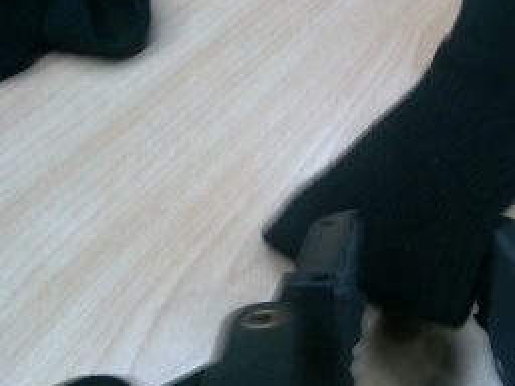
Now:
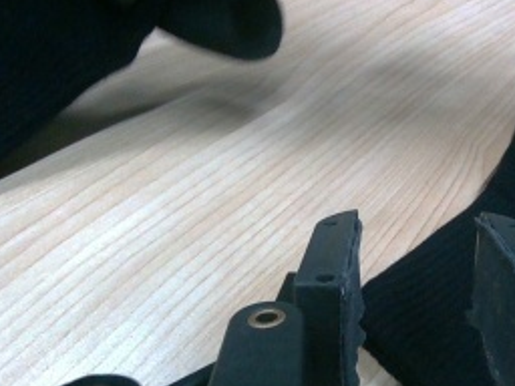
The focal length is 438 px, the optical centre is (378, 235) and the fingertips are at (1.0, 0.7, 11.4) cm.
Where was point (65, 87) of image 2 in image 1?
out of view
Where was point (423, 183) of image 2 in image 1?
[341, 77]
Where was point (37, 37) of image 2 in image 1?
out of view
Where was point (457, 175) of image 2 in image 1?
[384, 63]
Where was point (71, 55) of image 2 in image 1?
out of view
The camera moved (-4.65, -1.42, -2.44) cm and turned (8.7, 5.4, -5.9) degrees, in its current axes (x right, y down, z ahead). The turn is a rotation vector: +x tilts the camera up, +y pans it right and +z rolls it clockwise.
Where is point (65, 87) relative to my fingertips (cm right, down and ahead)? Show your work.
Same point in image 1: out of view, so can't triangulate
Depth ≈ 17.9 cm
Right of the camera = (x - centre x) * depth / focal length = (65 - 378) * 17.9 / 438 = -12.8 cm
Down from the camera = (y - centre y) * depth / focal length = (87 - 235) * 17.9 / 438 = -6.0 cm
From the fingertips = (right, down, depth) - fingertips = (-12.8, -6.0, 17.9) - (1.0, 0.7, 11.4) = (-13.8, -6.7, 6.5) cm
Between the fingers? no
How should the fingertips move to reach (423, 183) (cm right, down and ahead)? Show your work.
Same point in image 1: (341, 77)
Lens distortion: small
Without the rotation = (341, 77) rotated by (-8.7, -5.4, 5.9) degrees = (314, 143)
Shift in x = 314 - 423 = -109 px
Pixels from centre = 314 - 378 = -64 px
Depth = (focal length * move right - pixels from centre * move ahead) / shift = (438 * (-4.65) - (-64) * (-2.44)) / (-109) = (-2036.7 - 156.16) / (-109) = -2192.86 / (-109) = 20.1 cm
Right of the camera = (x - centre x) * depth / focal length = (423 - 378) * 20.1 / 438 = 2.1 cm
Down from the camera = (y - centre y) * depth / focal length = (183 - 235) * 20.1 / 438 = -2.4 cm
From the fingertips = (right, down, depth) - fingertips = (2.1, -2.4, 20.1) - (1.0, 0.7, 11.4) = (1.1, -3.1, 8.7) cm
Between the fingers? no
